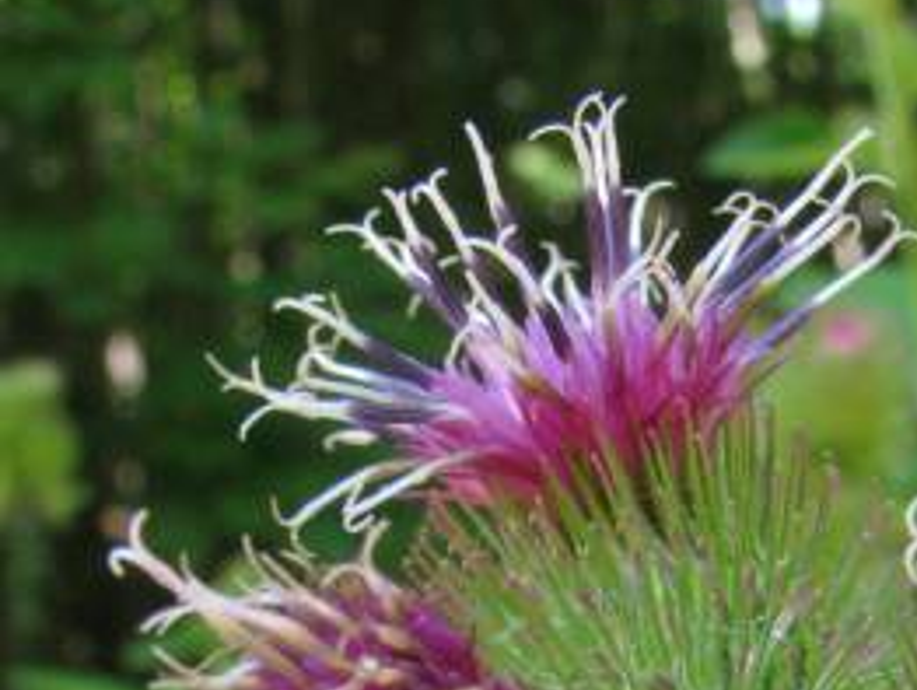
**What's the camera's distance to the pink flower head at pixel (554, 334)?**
Maybe 12.8 cm.

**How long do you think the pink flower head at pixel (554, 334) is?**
Estimated 2.5 cm.

